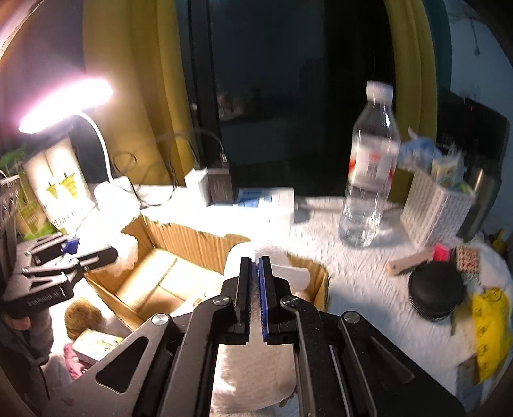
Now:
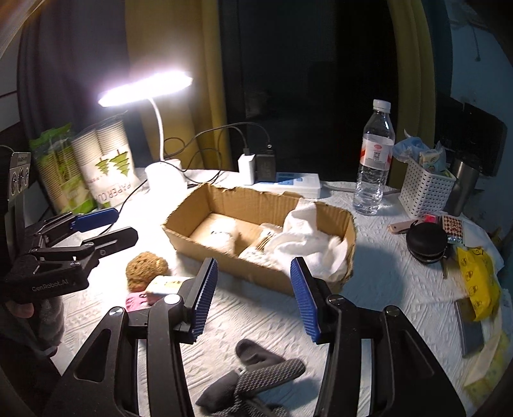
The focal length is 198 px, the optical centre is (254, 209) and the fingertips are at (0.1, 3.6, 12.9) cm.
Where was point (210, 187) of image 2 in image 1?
[145, 219]
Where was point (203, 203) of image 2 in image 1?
[141, 237]
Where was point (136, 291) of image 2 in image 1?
[71, 341]
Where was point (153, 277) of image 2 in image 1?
[83, 330]
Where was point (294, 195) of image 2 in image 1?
[239, 238]
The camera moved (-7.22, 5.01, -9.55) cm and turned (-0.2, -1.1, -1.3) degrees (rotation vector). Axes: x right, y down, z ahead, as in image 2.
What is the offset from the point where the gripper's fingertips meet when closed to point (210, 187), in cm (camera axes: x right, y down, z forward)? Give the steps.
Same point in image 1: (145, 219)
Lens distortion: too large to triangulate
Depth ≈ 35.5 cm
Right of the camera ≈ -8.0 cm
Down from the camera ≈ -4.1 cm
Offset = (right, down, depth) - fingertips = (-8.0, -4.1, 35.5) - (0.1, 3.6, 12.9) = (-8.1, -7.7, 22.6) cm
Would closing now pinch that exact spot? no
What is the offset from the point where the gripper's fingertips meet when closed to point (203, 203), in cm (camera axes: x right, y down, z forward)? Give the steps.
Same point in image 1: (141, 237)
Lens distortion: too large to triangulate
Depth ≈ 36.2 cm
Right of the camera ≈ -9.5 cm
Down from the camera ≈ -1.1 cm
Offset = (right, down, depth) - fingertips = (-9.5, -1.1, 36.2) - (0.1, 3.6, 12.9) = (-9.6, -4.7, 23.3) cm
Would closing now pinch that exact spot? no
